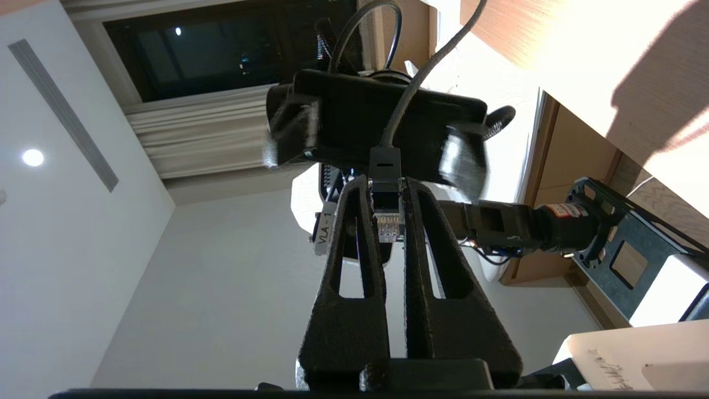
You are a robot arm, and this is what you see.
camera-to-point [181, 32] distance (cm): 279
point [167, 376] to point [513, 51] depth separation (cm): 124
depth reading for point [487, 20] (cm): 89
